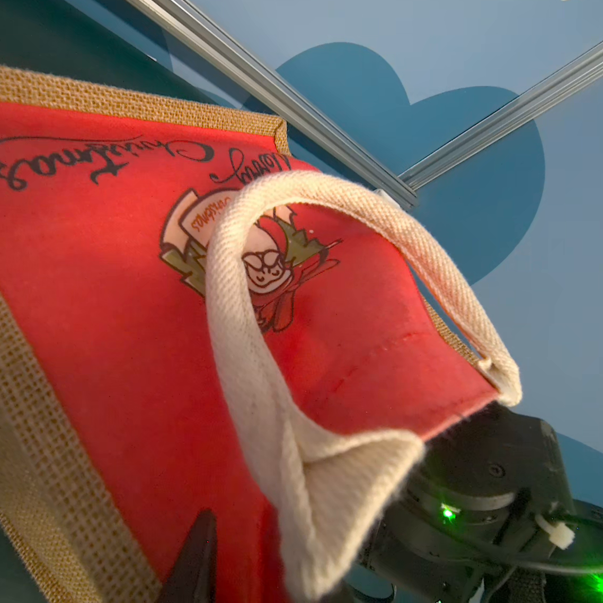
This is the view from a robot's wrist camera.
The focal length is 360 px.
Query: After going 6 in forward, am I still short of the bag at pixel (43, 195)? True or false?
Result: False.
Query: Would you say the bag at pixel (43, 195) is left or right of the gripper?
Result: Left.
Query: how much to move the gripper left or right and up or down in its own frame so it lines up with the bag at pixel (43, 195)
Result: 3.2 in left, 2.3 in up.
